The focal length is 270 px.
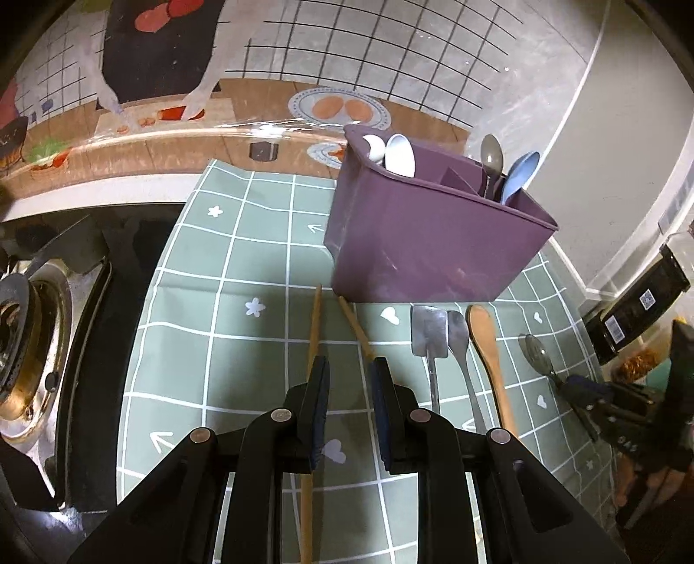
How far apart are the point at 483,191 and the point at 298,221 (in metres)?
0.183

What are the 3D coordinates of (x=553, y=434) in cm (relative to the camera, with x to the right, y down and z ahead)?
(19.0, 13.0, 16.6)

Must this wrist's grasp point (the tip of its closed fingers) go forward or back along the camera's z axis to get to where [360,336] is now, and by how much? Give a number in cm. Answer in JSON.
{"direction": "forward", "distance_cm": 5.3}

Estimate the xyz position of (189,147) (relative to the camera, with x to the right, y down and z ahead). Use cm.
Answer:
(-18.4, -16.9, 23.5)

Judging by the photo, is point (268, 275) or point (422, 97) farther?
point (422, 97)

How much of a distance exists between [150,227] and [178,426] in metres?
0.179

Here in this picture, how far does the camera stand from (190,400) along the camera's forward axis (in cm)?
12.3

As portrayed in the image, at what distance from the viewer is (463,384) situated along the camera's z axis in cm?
18.2

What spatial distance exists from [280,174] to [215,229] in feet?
0.397

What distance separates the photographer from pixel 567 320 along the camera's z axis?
0.818ft

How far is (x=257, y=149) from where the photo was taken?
0.849ft

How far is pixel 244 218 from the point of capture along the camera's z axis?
0.227 m

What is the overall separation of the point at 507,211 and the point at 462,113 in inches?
7.80

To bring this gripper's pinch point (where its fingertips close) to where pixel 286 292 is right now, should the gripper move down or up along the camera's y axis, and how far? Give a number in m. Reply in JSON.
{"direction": "up", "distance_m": 0.035}

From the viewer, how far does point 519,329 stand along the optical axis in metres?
0.237

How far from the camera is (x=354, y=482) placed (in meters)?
0.124

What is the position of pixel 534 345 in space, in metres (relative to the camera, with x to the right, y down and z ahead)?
(0.196, 0.056, 0.229)

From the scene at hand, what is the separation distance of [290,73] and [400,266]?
9.17 inches

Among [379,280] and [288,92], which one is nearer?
[379,280]

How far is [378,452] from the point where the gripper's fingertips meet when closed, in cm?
6.4

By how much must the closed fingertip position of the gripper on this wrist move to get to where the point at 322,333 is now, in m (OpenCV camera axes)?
(-0.018, -0.007, 0.048)

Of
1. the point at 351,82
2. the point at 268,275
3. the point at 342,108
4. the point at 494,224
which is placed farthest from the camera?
the point at 342,108

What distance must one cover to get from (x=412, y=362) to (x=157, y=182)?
0.327 m

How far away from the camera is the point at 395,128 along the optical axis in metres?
0.271

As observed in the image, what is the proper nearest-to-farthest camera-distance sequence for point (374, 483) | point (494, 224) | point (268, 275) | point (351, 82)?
point (374, 483) < point (494, 224) < point (268, 275) < point (351, 82)

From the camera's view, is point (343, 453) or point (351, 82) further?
point (351, 82)

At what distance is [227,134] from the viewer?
238mm
